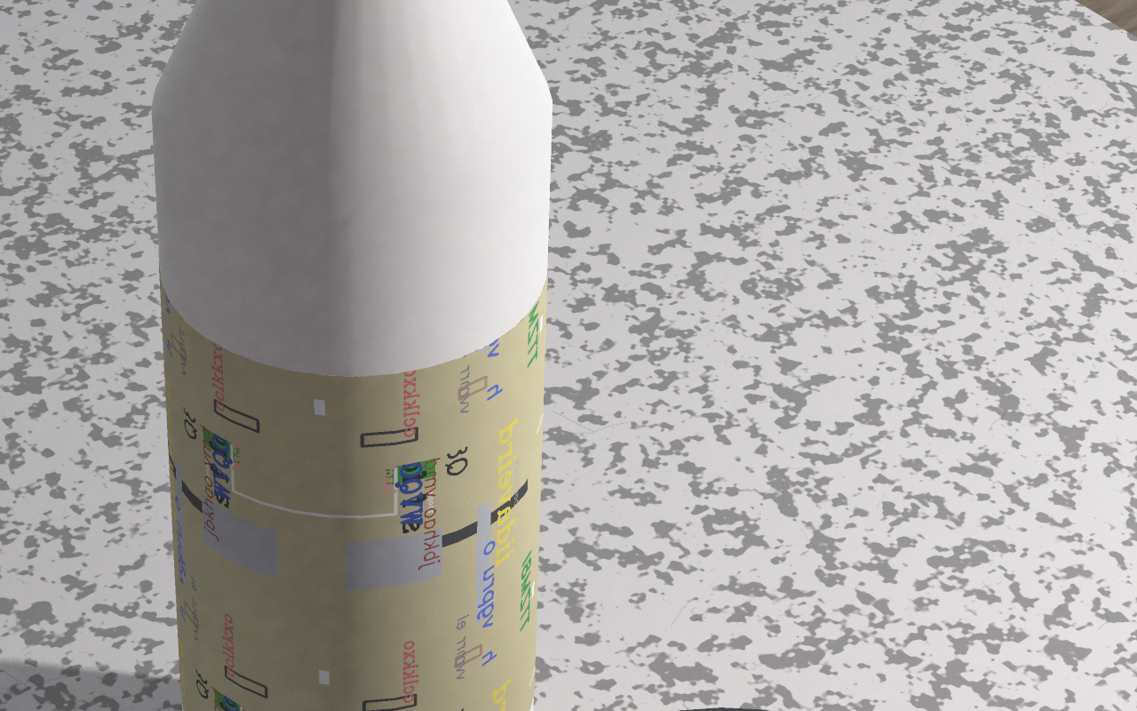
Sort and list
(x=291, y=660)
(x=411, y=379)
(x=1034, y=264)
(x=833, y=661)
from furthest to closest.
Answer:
1. (x=1034, y=264)
2. (x=833, y=661)
3. (x=291, y=660)
4. (x=411, y=379)

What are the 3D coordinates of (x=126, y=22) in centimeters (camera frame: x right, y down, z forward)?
(-13.3, -10.0, 102.5)

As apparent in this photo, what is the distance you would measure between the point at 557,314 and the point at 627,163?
0.252 ft

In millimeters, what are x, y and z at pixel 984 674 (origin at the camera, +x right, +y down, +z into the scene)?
(98, 75, 799)

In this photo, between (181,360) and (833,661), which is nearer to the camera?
(181,360)

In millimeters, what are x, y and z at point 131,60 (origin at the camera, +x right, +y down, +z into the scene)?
(-130, -87, 1007)

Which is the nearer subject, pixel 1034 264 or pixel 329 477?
pixel 329 477

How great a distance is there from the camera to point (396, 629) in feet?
2.214

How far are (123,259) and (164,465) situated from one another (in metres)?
0.091

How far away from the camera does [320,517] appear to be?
2.154ft

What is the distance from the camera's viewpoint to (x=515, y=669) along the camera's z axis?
707mm

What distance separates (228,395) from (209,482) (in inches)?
1.00

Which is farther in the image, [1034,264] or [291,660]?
[1034,264]

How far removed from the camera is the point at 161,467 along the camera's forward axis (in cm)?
85.3

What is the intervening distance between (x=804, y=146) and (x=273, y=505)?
35.8 centimetres

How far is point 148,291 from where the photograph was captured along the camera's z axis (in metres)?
0.914

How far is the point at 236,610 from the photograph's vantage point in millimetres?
680

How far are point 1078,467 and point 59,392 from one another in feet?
0.859

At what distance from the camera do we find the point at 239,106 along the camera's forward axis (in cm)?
61.6

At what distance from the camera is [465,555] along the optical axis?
0.672 metres

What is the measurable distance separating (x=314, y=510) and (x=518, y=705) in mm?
83

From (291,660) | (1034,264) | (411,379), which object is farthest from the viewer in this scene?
(1034,264)

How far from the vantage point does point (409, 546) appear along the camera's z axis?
0.663 meters
